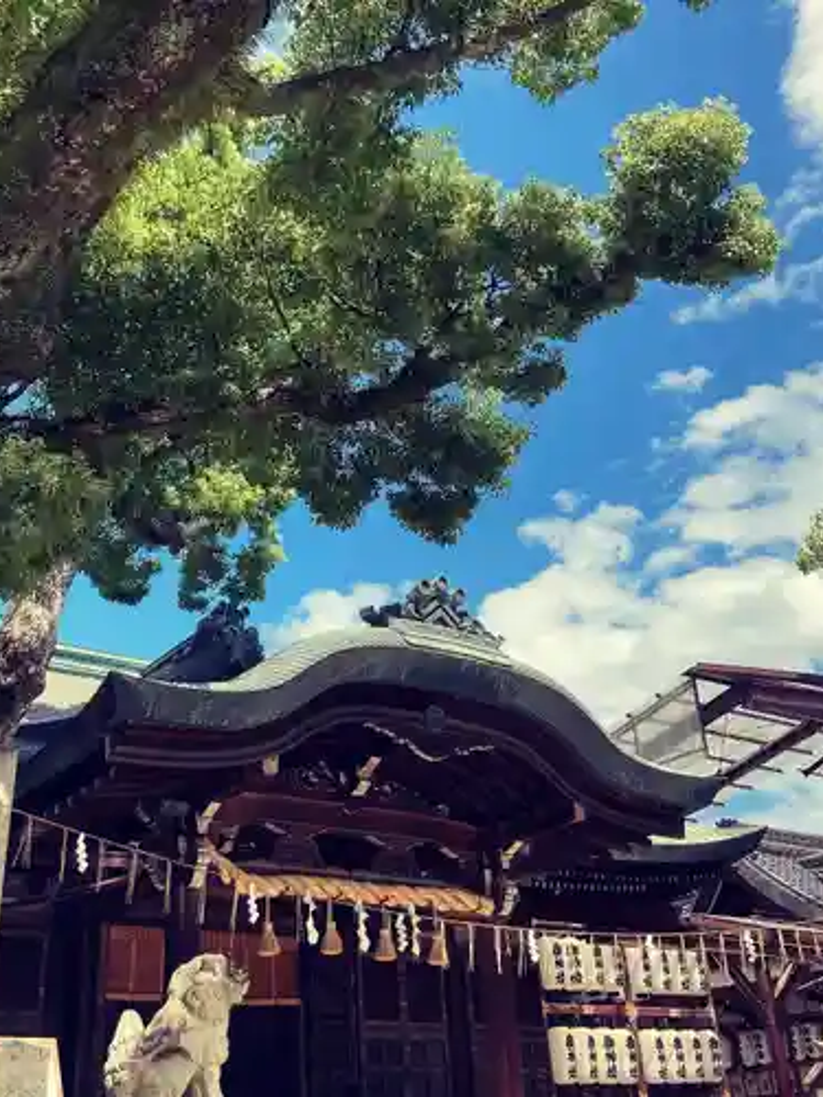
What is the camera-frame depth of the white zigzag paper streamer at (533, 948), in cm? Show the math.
Opposite edges: (530, 929), (534, 964)
True size parallel to the image plane ≈ 35.8 cm
Apparent size = √((534 − 530)² + (964 − 929)²) = 35 px
Focal length ≈ 1040 px
Depth = focal length × true size ÷ apparent size = 1040 × 35.8 ÷ 35 = 1063.8 cm
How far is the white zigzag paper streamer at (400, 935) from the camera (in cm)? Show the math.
Opposite edges: (398, 913), (404, 953)
True size parallel to the image plane ≈ 38.3 cm
Apparent size = √((404 − 398)² + (953 − 913)²) = 40 px
Depth = focal length × true size ÷ apparent size = 1040 × 38.3 ÷ 40 = 995.8 cm
